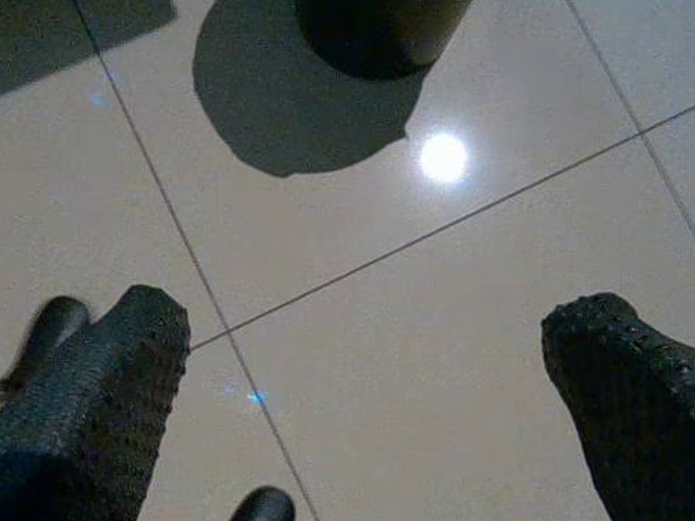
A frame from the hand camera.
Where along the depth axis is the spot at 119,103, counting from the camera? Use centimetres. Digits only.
69.9
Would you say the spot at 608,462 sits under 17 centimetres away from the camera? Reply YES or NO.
YES.
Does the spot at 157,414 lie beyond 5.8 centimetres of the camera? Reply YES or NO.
YES.
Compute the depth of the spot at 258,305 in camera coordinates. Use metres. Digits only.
0.675
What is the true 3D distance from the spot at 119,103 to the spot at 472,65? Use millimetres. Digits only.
464
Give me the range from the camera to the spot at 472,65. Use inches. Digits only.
29.5
